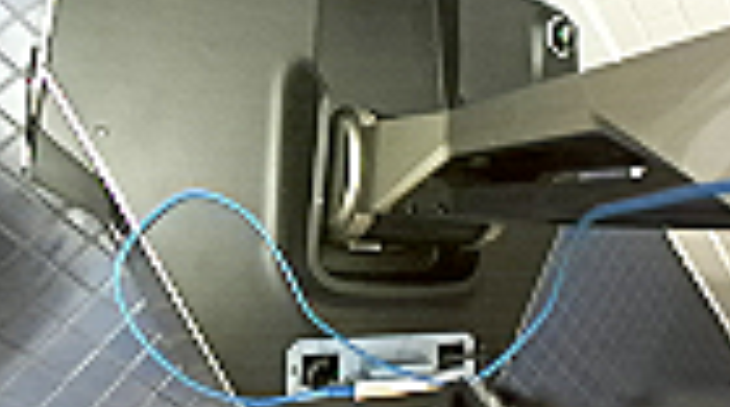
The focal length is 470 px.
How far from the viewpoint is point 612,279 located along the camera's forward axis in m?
1.171

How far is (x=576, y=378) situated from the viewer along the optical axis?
3.673 ft

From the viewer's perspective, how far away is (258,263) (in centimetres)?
42.8

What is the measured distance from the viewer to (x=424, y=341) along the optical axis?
1.633ft

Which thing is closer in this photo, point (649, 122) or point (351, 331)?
point (649, 122)

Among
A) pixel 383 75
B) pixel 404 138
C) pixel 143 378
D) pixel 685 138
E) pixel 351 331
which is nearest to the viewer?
pixel 685 138

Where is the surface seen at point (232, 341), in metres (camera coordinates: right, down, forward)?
(-0.116, 0.121, 0.410)

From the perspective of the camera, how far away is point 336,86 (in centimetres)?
52.0

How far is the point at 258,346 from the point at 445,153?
0.799 ft

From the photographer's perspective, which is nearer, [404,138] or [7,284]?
[404,138]

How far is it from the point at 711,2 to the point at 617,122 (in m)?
0.866

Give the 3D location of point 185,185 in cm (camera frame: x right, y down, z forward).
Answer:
(-15.4, -1.5, 40.9)

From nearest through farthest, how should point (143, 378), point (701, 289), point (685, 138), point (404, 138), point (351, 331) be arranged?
point (685, 138) < point (404, 138) < point (351, 331) < point (143, 378) < point (701, 289)

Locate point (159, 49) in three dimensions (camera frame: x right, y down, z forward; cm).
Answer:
(-17.7, -13.3, 41.4)

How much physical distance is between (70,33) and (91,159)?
0.327ft

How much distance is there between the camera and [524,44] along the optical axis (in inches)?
24.83

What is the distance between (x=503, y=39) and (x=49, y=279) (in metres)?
0.664

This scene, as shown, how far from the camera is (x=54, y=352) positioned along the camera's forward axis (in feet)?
1.999

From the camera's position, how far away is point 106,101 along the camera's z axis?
1.276ft

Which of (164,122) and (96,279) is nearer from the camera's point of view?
(164,122)

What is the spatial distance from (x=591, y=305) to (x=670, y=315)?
0.344 metres

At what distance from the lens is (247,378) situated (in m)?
0.414

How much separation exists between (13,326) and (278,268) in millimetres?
398
